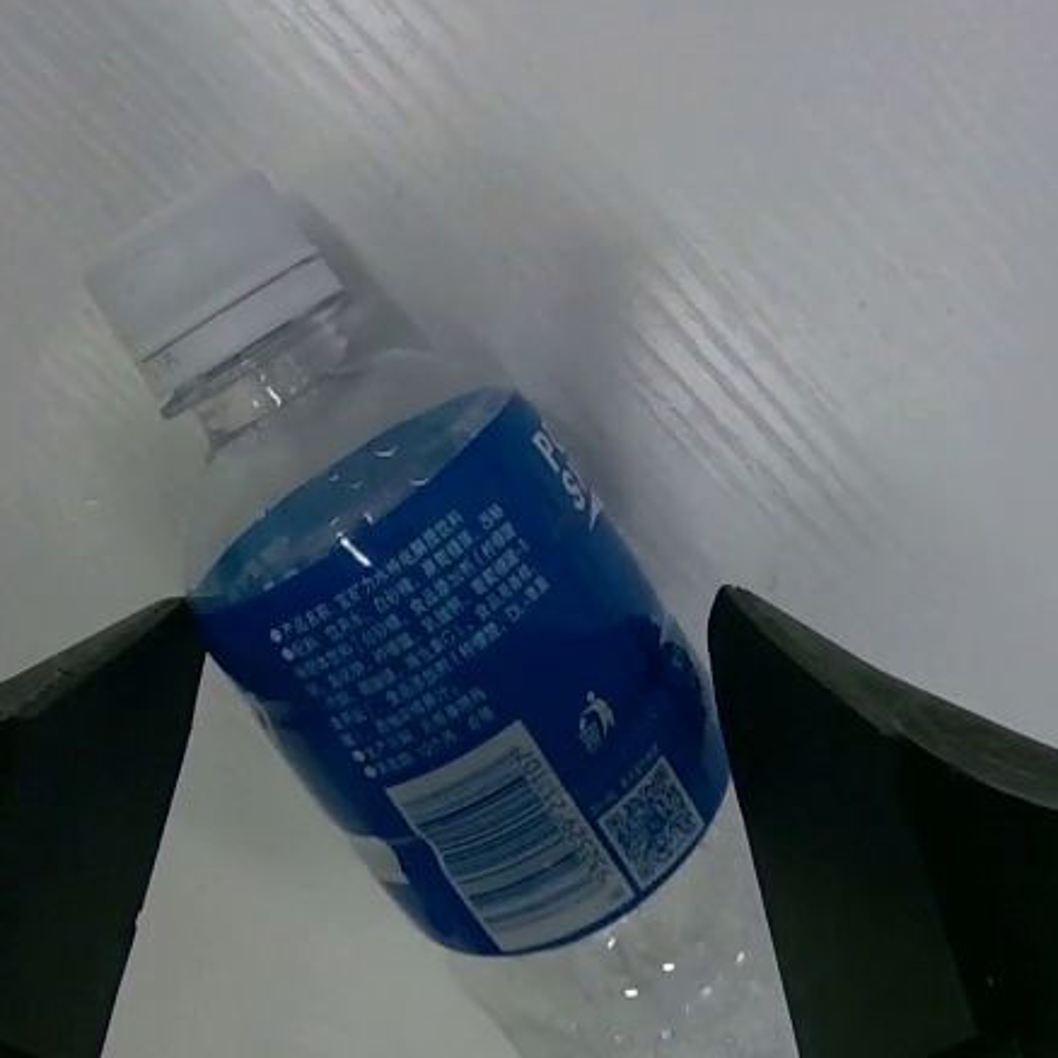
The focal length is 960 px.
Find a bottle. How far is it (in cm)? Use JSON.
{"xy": [431, 612], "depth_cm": 12.1}
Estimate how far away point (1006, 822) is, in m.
0.062
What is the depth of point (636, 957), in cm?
21.1
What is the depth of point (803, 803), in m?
0.104
